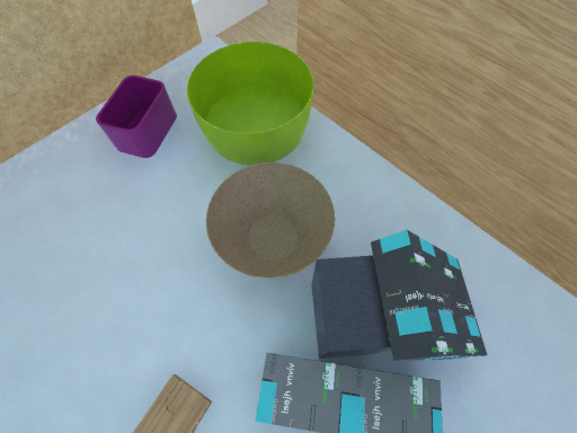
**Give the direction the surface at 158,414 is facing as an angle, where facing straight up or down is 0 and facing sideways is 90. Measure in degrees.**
0 deg

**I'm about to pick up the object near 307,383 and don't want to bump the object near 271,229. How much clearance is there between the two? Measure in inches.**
3.4 inches

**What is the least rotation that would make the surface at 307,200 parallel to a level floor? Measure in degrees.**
57 deg

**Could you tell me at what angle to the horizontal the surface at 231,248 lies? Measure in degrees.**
56 deg

